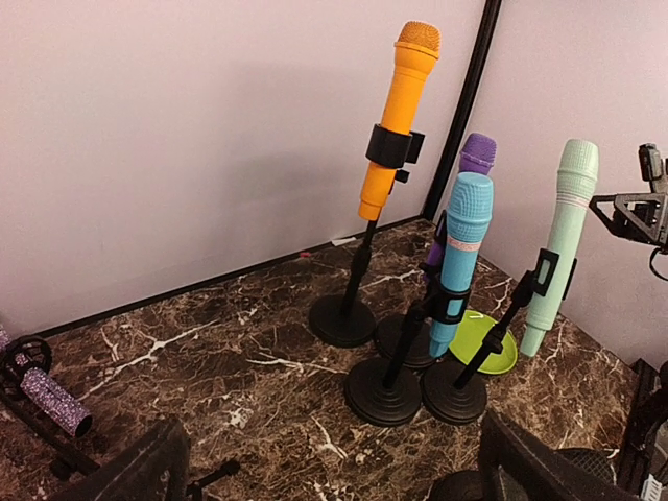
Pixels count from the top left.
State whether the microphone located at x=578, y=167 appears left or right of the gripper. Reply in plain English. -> Easy: right.
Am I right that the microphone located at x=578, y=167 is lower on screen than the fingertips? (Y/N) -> N.
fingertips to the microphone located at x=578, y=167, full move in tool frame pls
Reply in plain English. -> Go 24.6 cm to the right, 4.7 cm up and 23.3 cm forward.
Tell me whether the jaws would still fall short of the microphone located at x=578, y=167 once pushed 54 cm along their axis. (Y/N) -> N
